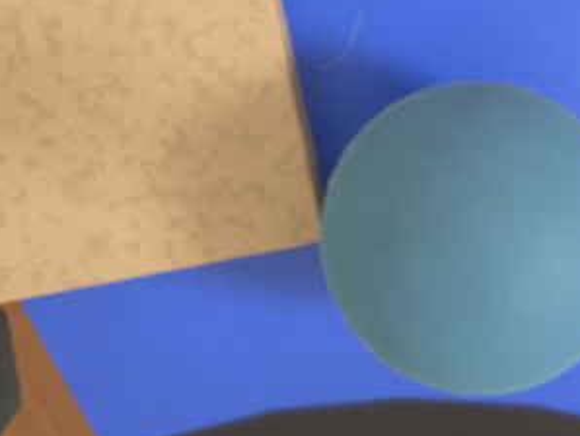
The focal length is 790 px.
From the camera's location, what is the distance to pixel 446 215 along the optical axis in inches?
5.77

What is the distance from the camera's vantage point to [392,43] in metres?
0.203

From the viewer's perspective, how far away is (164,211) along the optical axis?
0.657 ft

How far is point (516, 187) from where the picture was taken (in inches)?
5.73

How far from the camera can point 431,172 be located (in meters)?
0.150

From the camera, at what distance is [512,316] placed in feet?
0.483

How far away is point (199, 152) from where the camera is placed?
0.195m

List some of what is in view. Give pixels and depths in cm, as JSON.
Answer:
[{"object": "box", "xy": [39, 22], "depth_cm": 18.8}, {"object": "ball", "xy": [477, 238], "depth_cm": 14.5}]
